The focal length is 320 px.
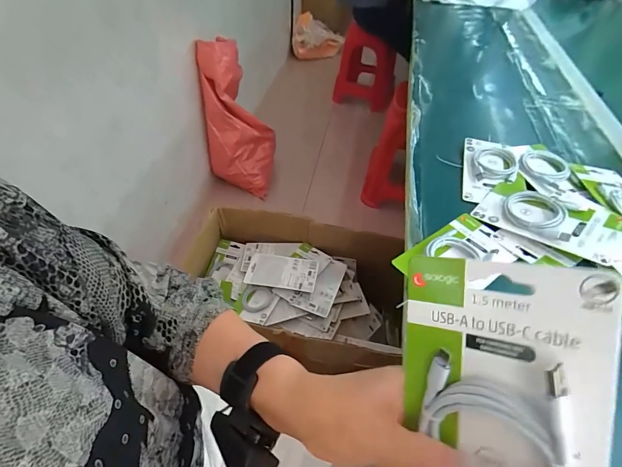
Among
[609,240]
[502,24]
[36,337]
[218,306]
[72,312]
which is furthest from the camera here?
[502,24]

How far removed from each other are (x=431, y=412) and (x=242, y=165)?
57.06 inches

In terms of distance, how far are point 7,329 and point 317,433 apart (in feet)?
0.62

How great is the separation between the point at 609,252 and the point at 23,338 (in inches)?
24.15

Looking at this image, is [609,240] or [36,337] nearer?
[36,337]

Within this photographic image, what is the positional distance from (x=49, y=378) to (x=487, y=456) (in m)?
0.25

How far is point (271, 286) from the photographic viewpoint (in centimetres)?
80.6

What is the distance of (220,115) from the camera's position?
140.4 centimetres

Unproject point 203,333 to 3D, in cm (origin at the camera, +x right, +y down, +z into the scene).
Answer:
(-9.9, 9.2, 29.6)

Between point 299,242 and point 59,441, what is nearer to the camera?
point 59,441

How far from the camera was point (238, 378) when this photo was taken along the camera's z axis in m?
0.26

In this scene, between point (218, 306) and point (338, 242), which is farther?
point (338, 242)

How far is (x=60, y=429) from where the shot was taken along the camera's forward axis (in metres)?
0.17

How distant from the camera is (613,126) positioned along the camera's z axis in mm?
766

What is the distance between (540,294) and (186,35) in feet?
4.87

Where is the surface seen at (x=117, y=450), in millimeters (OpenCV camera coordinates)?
(-120, 134, 200)

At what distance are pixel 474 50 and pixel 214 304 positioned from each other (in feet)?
4.39

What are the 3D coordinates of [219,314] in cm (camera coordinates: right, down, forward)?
(-8.7, 7.7, 30.7)

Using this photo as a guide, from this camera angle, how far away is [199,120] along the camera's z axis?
1.42 m

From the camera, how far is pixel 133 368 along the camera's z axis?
0.25 metres

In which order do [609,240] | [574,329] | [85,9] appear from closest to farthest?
[574,329], [609,240], [85,9]

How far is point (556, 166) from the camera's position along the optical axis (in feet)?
1.91

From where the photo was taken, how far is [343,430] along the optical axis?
206 mm
